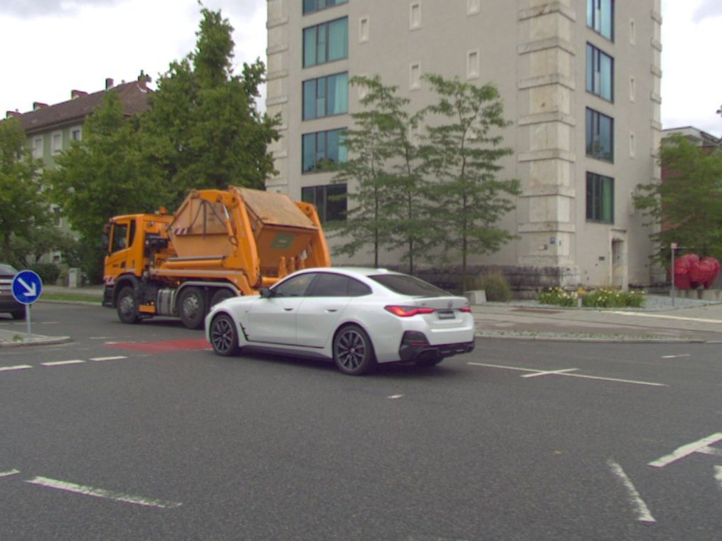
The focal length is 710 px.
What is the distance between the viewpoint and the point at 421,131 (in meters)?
33.1

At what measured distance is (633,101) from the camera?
116 feet

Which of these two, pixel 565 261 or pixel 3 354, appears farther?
pixel 565 261

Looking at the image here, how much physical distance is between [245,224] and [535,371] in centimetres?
827

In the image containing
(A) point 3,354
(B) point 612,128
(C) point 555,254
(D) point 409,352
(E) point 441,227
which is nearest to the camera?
(D) point 409,352

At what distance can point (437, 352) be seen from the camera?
28.4 ft

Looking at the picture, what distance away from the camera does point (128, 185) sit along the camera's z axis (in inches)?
1195

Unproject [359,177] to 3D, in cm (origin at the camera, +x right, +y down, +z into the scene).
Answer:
(-4, -394, 3061)

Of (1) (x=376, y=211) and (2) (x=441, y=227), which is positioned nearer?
(2) (x=441, y=227)

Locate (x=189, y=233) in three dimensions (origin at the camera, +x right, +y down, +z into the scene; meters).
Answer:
(-4.24, -0.90, 17.70)

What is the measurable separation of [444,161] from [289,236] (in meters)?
15.2

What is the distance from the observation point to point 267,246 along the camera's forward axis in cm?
1529

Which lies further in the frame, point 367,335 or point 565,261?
point 565,261

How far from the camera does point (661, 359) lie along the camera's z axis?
1240cm

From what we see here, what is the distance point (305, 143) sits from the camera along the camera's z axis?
3824 centimetres

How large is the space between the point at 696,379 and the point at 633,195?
27.7m

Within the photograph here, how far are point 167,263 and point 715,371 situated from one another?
12.5m

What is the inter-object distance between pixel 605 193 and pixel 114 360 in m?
30.6

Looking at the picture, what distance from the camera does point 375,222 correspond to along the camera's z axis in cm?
2925

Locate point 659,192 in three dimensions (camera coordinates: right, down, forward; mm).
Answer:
(14687, -3761, 34534)

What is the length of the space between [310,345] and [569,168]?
73.1 feet

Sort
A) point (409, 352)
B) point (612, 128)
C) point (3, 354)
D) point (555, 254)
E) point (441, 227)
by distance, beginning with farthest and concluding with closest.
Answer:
point (612, 128), point (555, 254), point (441, 227), point (3, 354), point (409, 352)

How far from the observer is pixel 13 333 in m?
15.2
